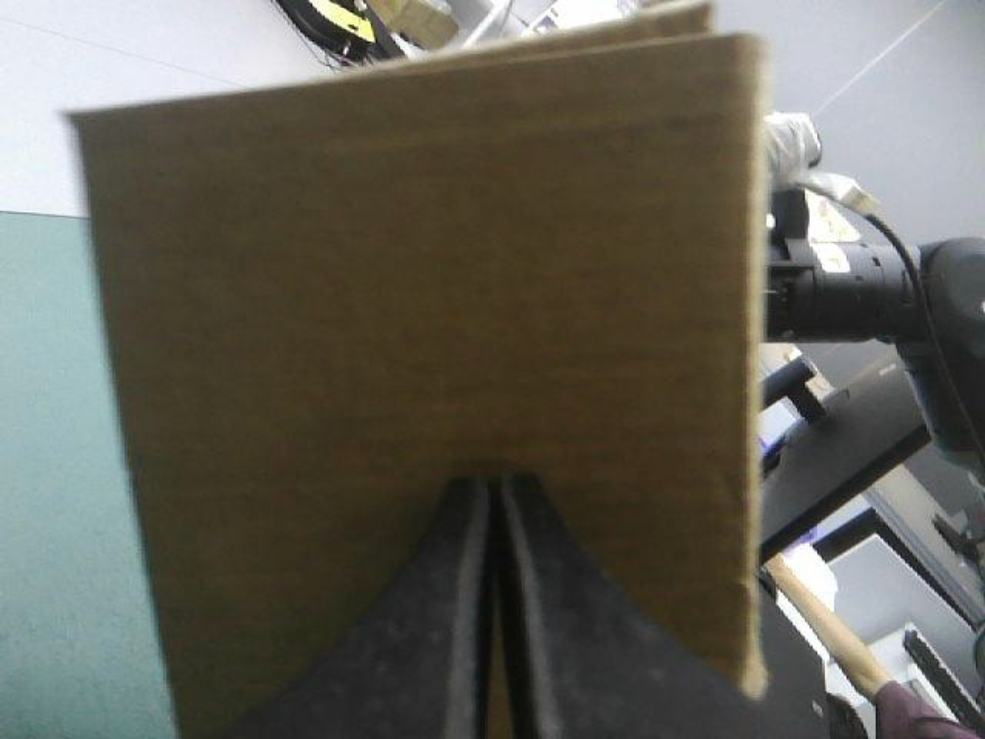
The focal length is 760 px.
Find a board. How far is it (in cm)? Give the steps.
Position in the image: (433, 277)
Edge pixels: (126, 446), (760, 339)
Apparent span = sqrt((760 - 126)^2 + (446 - 339)^2) = 643 px
Actual span: about 10.4 cm
Depth = focal length * actual span / apparent span = 760 * 10.4 / 643 = 12.3 cm
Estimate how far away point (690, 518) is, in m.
0.118
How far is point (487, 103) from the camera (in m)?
0.107
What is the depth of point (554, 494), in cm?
11.9
